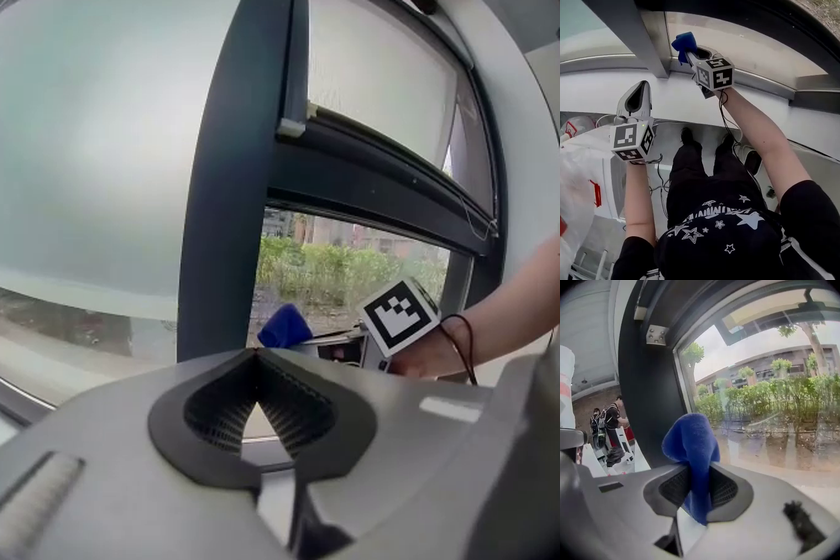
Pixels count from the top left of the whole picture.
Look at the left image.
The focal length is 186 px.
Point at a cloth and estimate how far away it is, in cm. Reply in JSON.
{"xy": [285, 326], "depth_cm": 25.5}
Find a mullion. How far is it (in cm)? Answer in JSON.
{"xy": [238, 158], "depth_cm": 17.0}
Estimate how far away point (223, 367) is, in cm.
8.4
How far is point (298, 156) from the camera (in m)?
0.226
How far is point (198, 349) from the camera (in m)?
0.188
